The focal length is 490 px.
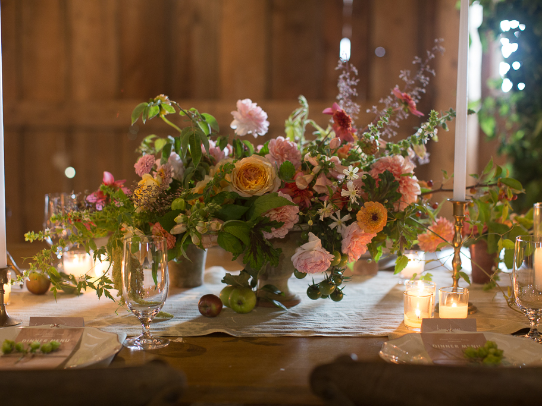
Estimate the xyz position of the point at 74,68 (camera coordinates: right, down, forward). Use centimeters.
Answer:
(-119, -82, 296)

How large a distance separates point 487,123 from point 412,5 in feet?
2.70

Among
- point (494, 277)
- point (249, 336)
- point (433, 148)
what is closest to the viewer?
point (249, 336)

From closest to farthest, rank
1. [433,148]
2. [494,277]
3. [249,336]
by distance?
[249,336] < [494,277] < [433,148]

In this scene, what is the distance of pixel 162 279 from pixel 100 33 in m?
2.53

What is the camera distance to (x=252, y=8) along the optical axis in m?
2.84

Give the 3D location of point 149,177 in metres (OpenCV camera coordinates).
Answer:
(-0.26, -0.06, 1.05)

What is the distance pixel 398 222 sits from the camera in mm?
1040

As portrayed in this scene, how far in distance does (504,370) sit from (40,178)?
3.04 meters

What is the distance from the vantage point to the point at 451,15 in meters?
2.73

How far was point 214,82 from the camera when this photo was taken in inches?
118

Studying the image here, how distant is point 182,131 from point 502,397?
727 mm

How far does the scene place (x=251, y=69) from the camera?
2.89m

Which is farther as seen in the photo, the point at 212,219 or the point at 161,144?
the point at 161,144

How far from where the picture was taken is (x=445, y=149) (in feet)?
9.12

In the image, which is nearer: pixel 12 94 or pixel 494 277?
pixel 494 277

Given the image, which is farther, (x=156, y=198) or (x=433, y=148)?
(x=433, y=148)

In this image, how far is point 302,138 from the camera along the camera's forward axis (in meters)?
1.25

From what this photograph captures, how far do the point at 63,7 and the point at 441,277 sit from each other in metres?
2.71

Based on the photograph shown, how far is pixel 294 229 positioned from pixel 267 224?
84 mm

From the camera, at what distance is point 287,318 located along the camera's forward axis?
39.6 inches

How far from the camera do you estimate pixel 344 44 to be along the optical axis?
2936 mm

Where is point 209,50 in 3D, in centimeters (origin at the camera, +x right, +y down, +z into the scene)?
(-38, -93, 297)
